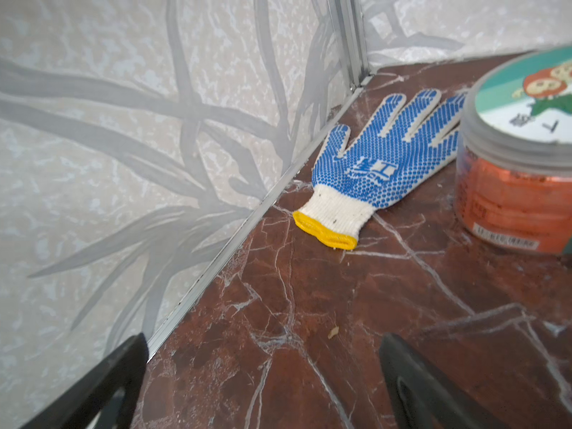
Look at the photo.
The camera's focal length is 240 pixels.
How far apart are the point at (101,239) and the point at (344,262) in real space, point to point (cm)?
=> Approximately 24.3 cm.
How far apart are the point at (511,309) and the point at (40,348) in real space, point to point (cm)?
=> Approximately 39.0 cm.
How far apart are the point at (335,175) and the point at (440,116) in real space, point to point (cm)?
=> Approximately 12.3 cm.
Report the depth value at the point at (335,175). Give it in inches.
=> Approximately 10.4 in.
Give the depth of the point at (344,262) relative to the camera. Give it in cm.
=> Approximately 21.6 cm.
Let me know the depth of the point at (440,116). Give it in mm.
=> Approximately 269 mm.
